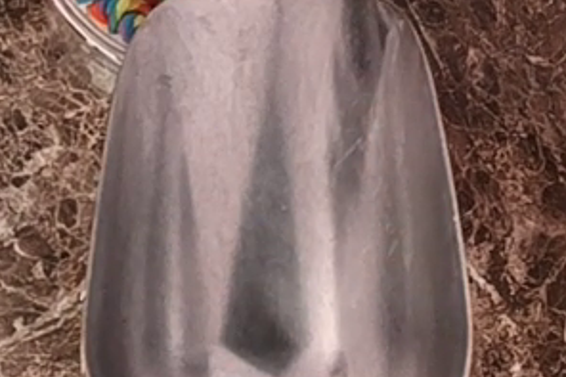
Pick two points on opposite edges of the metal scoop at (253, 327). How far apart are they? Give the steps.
Physical size ≈ 5.8 cm
Opposite edges: (87, 327), (469, 327)
Apparent size = 469 - 87 = 382 px
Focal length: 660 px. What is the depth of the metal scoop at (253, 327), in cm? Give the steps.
Distance = focal length * physical size / apparent size = 660 * 5.8 / 382 = 10.0 cm
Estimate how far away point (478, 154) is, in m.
0.288
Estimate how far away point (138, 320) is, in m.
0.097
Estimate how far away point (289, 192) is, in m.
0.110
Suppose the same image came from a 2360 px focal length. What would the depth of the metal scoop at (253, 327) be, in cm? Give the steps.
Distance = focal length * physical size / apparent size = 2360 * 5.8 / 382 = 35.8 cm
